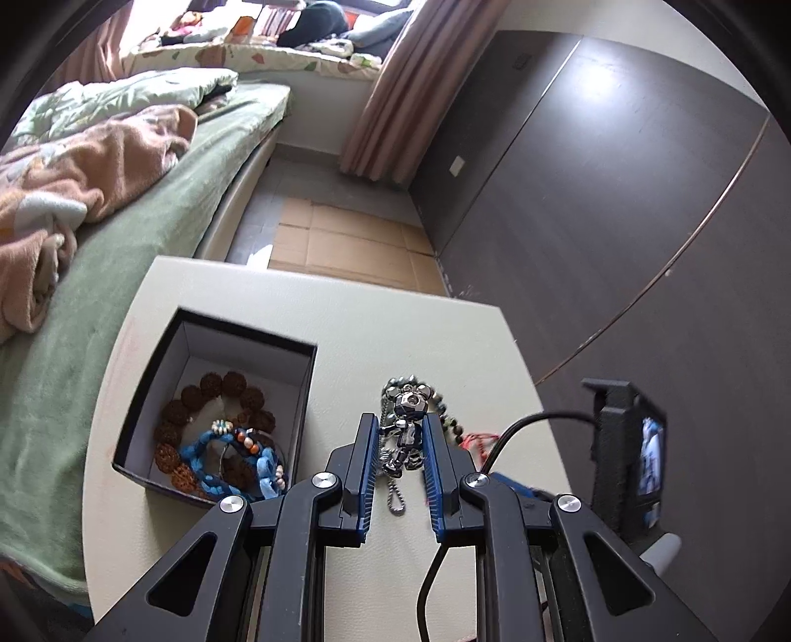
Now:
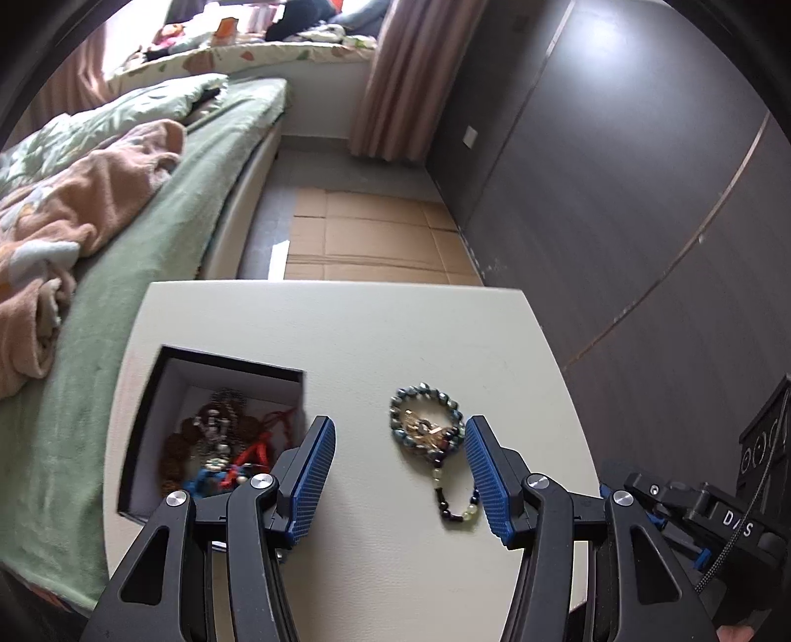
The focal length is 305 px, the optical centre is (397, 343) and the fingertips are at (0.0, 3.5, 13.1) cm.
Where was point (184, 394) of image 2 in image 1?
[185, 362]
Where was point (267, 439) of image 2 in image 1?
[272, 408]
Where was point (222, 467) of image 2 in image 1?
[228, 430]
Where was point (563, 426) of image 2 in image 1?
[538, 437]
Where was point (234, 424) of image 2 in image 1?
[237, 394]
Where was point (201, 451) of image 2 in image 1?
[202, 417]
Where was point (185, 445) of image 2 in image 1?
[185, 411]
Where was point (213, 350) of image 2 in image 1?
[227, 318]
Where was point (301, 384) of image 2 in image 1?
[312, 359]
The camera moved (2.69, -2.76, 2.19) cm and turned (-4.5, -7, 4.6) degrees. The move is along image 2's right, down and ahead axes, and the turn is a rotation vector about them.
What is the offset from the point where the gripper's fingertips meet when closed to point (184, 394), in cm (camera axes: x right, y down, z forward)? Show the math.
Same point in image 1: (185, 362)
Lens distortion: too large to triangulate
Depth by eye ≈ 19.1 cm
Right of the camera ≈ -16.5 cm
Down from the camera ≈ 3.9 cm
Offset = (right, down, depth) - fingertips = (-16.5, 3.9, 19.1) - (0.0, 3.5, 13.1) = (-16.5, 0.4, 6.0) cm
Would closing now pinch that exact spot? no
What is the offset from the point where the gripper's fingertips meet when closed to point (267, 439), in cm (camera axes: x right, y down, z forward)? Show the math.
Same point in image 1: (272, 408)
Lens distortion: too large to triangulate
Depth by eye ≈ 17.7 cm
Right of the camera ≈ -8.4 cm
Down from the camera ≈ 6.2 cm
Offset = (right, down, depth) - fingertips = (-8.4, 6.2, 17.7) - (0.0, 3.5, 13.1) = (-8.4, 2.7, 4.6) cm
Would closing now pinch that exact spot? no
